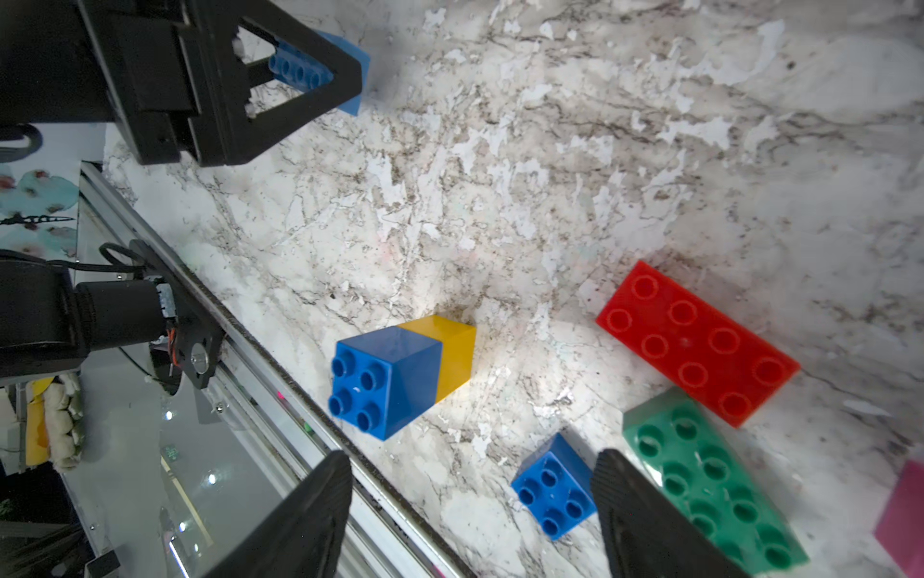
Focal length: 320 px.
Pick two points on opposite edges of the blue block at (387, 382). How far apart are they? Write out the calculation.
Real span: about 4.8 cm
Edges: (334, 376), (436, 389)
Apparent span = sqrt((436 - 334)^2 + (389 - 376)^2) = 103 px
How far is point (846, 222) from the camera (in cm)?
12.0
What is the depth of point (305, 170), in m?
0.256
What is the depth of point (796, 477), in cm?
13.2
